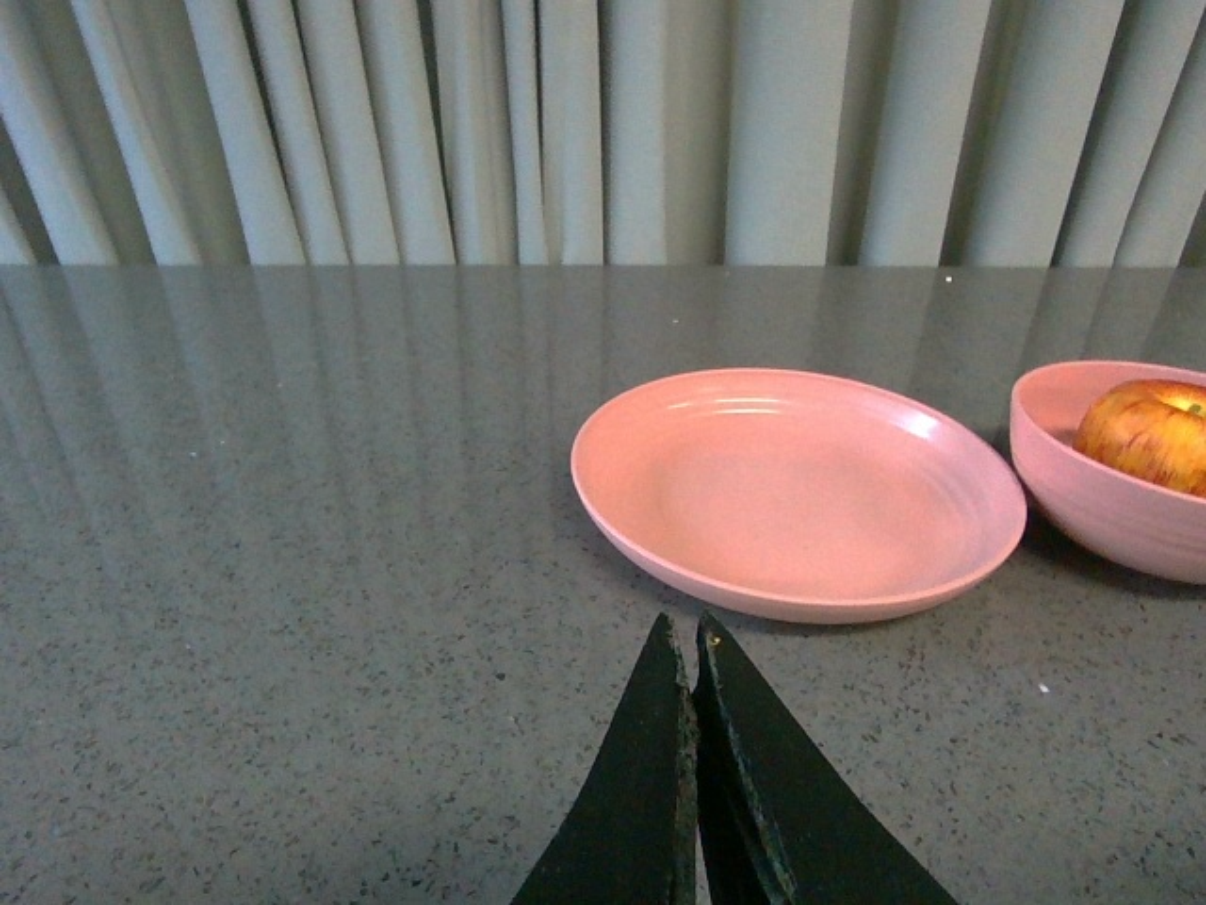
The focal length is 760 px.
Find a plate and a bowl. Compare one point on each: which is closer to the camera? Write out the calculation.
Plate: at (799, 491), depth ≈ 35.2 cm
Bowl: at (1116, 510), depth ≈ 27.2 cm
Comparison: 27.2 < 35.2
Answer: bowl
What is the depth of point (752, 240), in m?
0.70
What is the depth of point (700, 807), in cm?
8.3
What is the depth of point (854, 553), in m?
0.31
